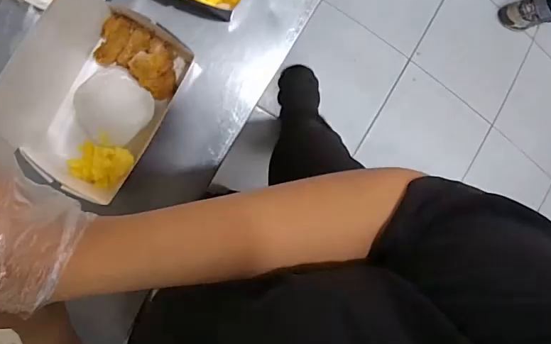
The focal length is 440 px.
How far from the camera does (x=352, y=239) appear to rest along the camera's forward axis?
0.850 ft

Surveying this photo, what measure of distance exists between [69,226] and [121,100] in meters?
0.24

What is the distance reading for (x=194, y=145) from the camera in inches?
19.15

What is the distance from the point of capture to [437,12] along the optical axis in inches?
52.47

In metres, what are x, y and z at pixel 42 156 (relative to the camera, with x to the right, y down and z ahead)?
(-0.259, -0.020, 0.436)

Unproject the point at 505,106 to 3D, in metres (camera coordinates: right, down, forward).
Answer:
(0.843, -0.247, 1.436)

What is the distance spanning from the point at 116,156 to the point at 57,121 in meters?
0.09

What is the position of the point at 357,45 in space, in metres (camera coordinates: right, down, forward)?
(0.250, -0.391, 1.294)

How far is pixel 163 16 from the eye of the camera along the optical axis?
46.0 cm

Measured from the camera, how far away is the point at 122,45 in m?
0.43

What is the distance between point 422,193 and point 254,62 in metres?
0.28

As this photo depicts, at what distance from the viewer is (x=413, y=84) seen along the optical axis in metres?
1.37

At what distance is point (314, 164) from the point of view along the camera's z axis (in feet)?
2.48

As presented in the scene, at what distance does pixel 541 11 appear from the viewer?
4.263 ft

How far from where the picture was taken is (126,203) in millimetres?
488
